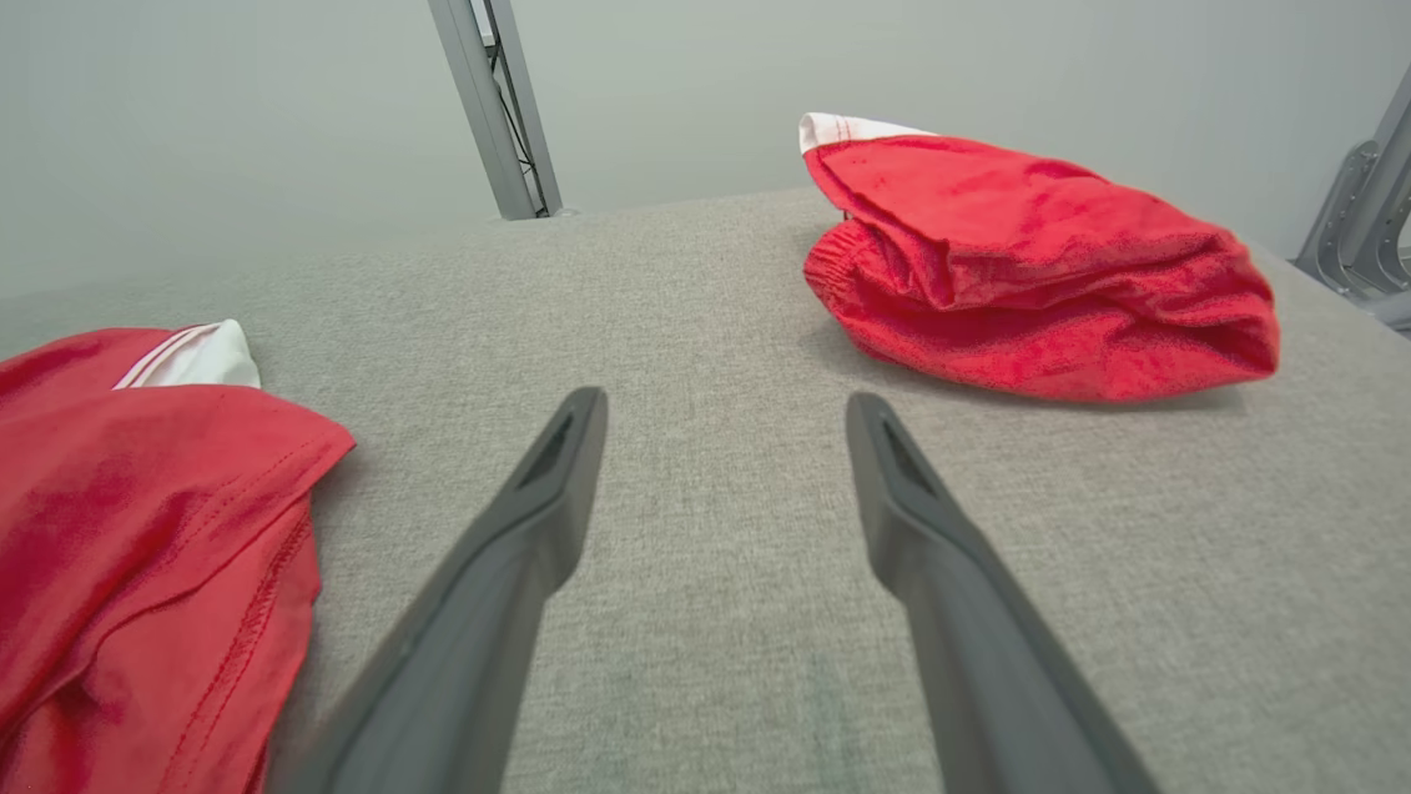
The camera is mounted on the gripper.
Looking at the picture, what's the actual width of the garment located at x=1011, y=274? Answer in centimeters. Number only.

14.6

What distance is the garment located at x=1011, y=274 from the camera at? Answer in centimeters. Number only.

19.2

